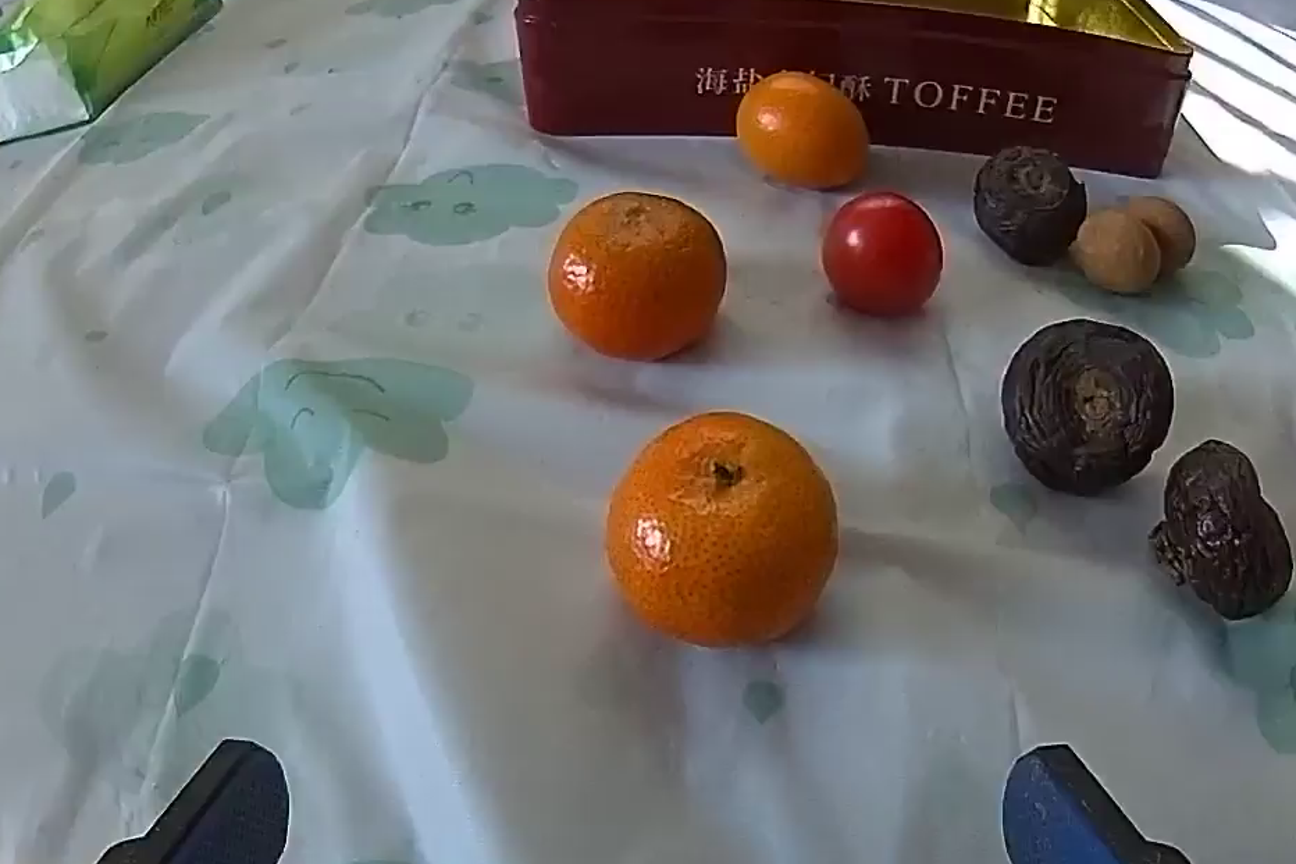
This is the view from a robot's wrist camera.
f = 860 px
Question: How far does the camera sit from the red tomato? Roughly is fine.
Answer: 19 cm.

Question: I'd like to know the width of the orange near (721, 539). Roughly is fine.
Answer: 4 cm.

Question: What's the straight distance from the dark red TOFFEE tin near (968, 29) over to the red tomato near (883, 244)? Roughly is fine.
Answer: 10 cm.

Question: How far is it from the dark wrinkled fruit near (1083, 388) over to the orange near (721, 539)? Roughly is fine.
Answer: 9 cm.

